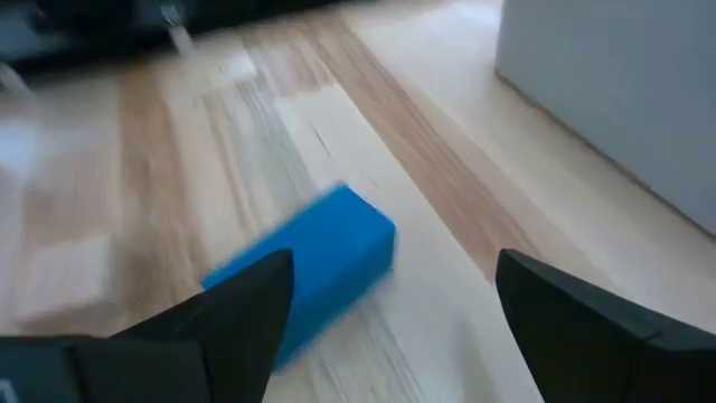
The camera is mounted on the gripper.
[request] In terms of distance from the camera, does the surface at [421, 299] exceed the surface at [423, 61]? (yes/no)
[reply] No
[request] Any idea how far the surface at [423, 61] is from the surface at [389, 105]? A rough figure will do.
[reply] 56mm
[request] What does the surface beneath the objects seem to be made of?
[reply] Wood, in light and brown strips
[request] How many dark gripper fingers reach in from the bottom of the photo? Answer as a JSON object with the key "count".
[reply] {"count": 2}
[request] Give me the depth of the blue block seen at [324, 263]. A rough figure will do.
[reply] 111mm
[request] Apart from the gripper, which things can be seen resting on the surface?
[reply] A blue block, a blurry pale block at the left, a pale grey boxy object at the upper right, and a blurry dark object at the upper left.
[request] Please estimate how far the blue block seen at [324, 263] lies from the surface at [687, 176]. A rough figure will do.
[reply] 156mm
